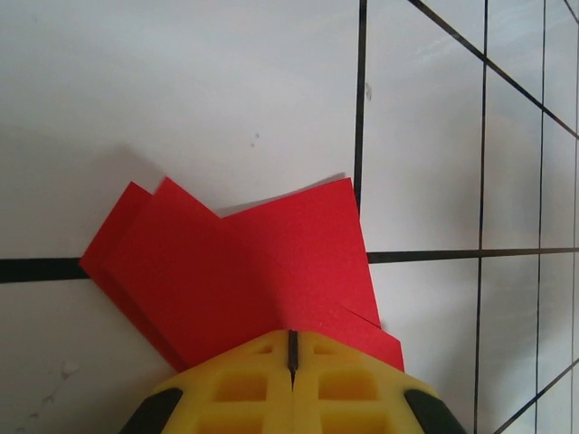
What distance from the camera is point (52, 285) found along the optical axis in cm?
6.3

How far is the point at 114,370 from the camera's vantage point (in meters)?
0.069

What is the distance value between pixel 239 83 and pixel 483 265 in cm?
15.9

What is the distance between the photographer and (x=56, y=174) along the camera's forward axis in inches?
2.48

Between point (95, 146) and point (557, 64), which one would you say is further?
point (557, 64)

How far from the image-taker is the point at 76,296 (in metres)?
0.065

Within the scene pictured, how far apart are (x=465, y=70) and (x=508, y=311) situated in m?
0.139

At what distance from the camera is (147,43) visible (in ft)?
0.239

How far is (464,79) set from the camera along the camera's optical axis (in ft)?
0.550

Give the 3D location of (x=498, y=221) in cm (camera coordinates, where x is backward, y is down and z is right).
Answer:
(-19.7, 0.2, 11.7)

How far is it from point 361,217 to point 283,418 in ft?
0.243

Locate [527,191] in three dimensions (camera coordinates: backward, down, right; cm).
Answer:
(-22.8, -1.8, 15.5)

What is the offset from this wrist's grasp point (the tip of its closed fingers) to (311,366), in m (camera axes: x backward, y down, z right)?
(0.022, -0.004, 0.003)

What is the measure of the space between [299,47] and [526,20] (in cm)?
20.8

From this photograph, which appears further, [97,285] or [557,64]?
[557,64]

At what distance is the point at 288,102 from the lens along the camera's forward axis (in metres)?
0.098

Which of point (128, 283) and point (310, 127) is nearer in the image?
point (128, 283)

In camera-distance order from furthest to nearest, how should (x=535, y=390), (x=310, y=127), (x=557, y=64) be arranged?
(x=557, y=64) > (x=535, y=390) > (x=310, y=127)

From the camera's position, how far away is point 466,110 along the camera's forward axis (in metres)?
0.169

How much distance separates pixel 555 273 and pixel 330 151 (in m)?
0.263

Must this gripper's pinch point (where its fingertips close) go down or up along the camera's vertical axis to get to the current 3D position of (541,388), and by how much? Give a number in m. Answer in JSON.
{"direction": "down", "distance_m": 0.086}

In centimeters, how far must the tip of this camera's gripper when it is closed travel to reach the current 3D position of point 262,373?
2.4

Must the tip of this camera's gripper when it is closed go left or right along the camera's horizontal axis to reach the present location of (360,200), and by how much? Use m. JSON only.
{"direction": "right", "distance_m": 0.023}

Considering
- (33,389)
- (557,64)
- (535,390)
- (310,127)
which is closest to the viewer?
(33,389)

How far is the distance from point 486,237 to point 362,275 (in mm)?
108

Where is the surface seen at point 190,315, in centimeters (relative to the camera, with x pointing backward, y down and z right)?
(-7.5, 2.0, -2.0)

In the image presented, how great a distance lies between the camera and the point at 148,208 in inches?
2.75
